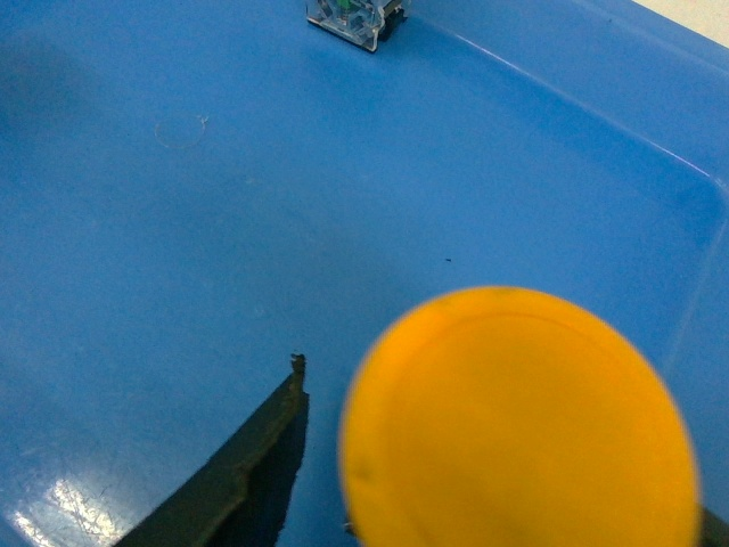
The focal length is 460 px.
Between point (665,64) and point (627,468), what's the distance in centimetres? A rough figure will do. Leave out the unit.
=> 15
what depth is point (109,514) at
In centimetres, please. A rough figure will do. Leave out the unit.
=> 11
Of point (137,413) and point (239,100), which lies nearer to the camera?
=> point (137,413)
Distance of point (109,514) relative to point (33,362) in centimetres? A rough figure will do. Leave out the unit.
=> 4
